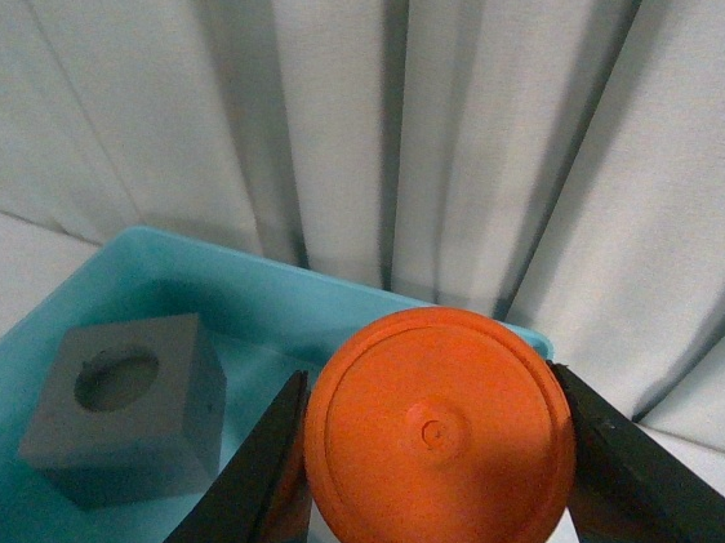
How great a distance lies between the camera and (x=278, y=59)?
0.25 meters

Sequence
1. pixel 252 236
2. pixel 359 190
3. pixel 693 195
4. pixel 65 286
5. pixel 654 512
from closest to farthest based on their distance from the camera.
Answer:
pixel 654 512
pixel 693 195
pixel 359 190
pixel 65 286
pixel 252 236

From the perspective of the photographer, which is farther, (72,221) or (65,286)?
(72,221)

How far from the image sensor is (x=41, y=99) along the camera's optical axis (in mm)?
381

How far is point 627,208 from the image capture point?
0.25 m

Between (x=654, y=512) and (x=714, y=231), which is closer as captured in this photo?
(x=654, y=512)

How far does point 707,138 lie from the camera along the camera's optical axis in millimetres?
214

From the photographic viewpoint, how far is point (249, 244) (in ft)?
1.32

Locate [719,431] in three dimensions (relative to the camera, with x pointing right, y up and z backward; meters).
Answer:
(0.241, -0.108, -0.344)

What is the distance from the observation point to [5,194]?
53.9 cm

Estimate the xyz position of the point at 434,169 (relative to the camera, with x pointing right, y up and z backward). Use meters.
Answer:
(0.039, 0.055, -0.278)

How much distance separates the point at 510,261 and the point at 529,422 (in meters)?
0.24

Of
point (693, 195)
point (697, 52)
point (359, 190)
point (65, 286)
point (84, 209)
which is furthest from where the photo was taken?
point (84, 209)

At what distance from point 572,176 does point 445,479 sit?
8.02 inches

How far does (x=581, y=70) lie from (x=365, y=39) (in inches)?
3.93

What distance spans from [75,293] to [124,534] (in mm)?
164

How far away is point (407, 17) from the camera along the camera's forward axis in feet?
0.81

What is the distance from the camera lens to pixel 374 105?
10.75 inches

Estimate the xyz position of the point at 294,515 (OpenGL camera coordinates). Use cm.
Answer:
(-1.1, -3.8, -8.1)

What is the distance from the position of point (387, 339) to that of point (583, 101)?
189 mm

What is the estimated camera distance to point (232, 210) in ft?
1.26

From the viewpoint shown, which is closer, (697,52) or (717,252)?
(697,52)

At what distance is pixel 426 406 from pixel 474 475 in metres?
0.01
